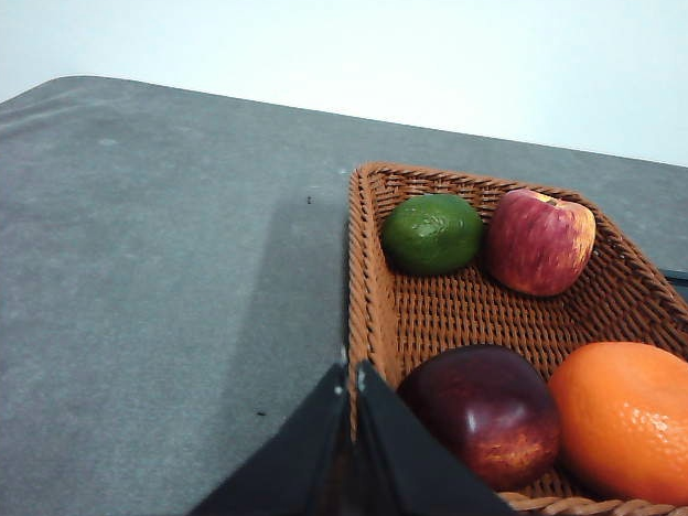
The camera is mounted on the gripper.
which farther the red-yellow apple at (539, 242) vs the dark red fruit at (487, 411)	The red-yellow apple
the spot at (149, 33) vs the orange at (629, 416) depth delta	46.6 cm
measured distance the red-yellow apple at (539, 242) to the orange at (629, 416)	14.6 cm
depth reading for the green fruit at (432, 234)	33.4 cm
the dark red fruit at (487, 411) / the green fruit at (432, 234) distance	16.2 cm
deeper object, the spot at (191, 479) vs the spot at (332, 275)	The spot at (332, 275)
